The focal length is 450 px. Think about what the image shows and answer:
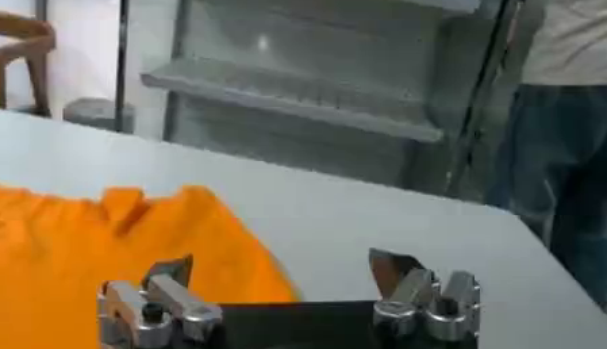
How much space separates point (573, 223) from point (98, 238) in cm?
116.9

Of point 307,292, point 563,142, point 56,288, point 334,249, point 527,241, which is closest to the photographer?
point 56,288

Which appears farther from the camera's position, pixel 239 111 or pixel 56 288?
pixel 239 111

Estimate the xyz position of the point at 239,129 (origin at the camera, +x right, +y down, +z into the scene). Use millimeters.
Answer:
(-245, -172, 1693)

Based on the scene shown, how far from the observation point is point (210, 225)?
17.13 inches

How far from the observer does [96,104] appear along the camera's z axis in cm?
174.0

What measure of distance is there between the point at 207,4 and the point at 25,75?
936mm

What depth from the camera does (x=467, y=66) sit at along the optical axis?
1438 millimetres

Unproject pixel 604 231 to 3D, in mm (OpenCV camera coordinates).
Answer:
(740, 141, 1146)

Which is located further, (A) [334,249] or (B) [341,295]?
(A) [334,249]

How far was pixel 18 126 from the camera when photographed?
58.4 cm

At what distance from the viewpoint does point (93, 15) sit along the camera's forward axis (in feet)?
6.020

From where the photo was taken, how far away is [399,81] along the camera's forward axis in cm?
161.0

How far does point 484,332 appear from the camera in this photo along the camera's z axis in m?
0.371

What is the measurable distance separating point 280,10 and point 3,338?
4.798ft

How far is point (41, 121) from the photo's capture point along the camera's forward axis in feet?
2.017

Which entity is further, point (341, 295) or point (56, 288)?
point (341, 295)

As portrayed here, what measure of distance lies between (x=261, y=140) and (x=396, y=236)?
1.247 m

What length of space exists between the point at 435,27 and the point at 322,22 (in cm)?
38.3

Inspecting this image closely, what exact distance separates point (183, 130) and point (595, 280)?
1.396 metres

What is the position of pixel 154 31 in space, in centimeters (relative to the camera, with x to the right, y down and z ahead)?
(-55.3, -52.7, 161.5)

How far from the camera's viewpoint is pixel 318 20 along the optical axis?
1.559 meters

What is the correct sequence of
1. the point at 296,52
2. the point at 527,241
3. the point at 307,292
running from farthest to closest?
the point at 296,52
the point at 527,241
the point at 307,292
